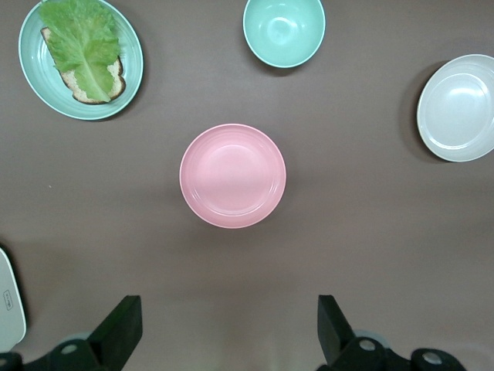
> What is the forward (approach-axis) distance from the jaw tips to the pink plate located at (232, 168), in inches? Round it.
16 in.
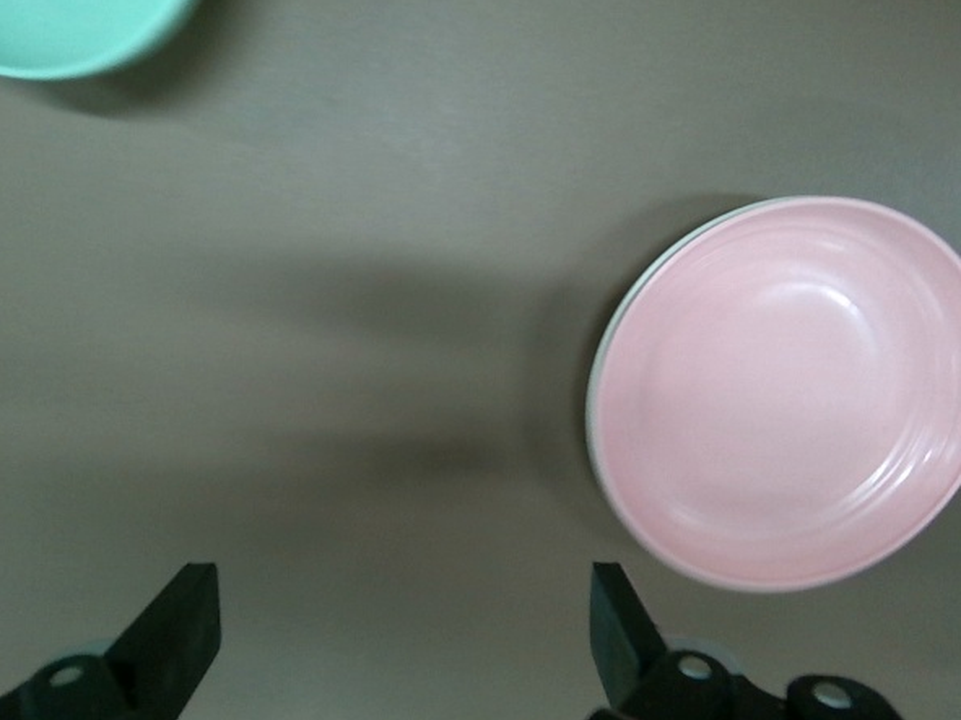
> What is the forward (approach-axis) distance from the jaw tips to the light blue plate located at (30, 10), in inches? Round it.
4 in.
